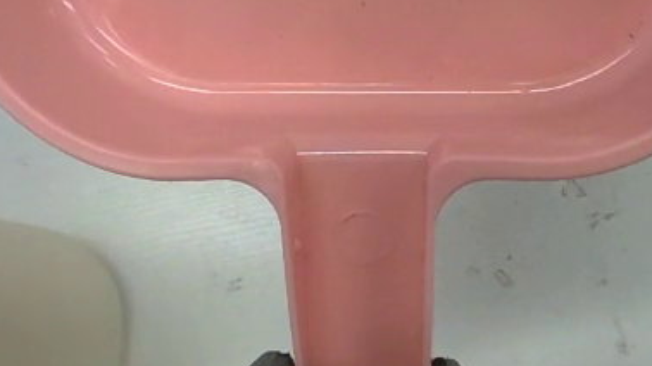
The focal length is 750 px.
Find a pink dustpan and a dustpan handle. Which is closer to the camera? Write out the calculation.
Pink dustpan: pixel (354, 35), depth ≈ 14.3 cm
Dustpan handle: pixel (354, 208), depth ≈ 12.3 cm
Depths: 12.3 < 14.3
Closer to the camera: dustpan handle
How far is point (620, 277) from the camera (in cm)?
39.2
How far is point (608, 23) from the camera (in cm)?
13.8
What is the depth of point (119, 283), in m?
0.41
